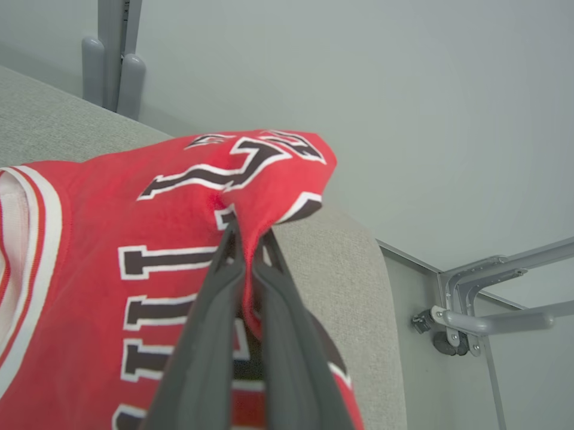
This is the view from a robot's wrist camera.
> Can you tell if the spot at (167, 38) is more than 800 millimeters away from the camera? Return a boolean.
False
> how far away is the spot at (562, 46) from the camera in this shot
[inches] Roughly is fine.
16 inches.
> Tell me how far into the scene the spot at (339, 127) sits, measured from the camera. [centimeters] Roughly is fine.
56 centimeters.
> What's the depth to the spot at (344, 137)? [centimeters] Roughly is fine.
57 centimeters.
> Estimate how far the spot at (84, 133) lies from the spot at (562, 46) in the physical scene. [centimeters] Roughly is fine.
59 centimeters.
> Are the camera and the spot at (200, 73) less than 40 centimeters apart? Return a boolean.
False
